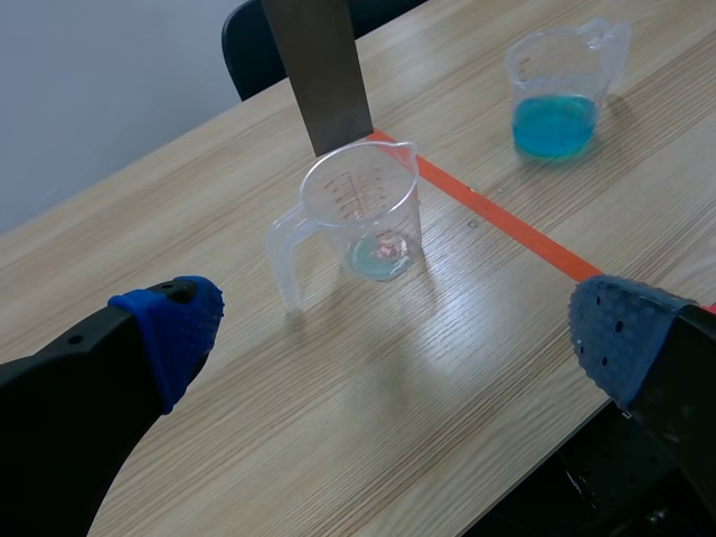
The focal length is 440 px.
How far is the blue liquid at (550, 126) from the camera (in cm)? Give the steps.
Actual size ≈ 7.2 cm
Endpoints: (514, 126), (594, 126)
Size in pixels = 594 − 514 = 80 px
Distance = focal length × actual size ÷ size in pixels = 440 × 7.2 ÷ 80 = 39.6 cm
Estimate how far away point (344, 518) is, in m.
0.278
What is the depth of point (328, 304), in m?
0.384
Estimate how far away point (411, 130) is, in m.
0.513
